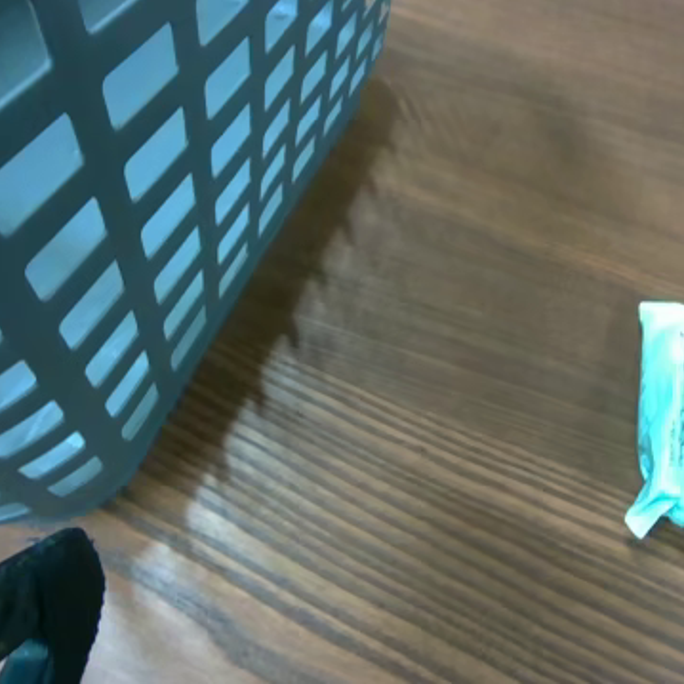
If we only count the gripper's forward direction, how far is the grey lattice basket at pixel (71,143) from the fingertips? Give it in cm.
approximately 6.0 centimetres
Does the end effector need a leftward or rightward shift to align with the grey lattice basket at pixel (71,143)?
left
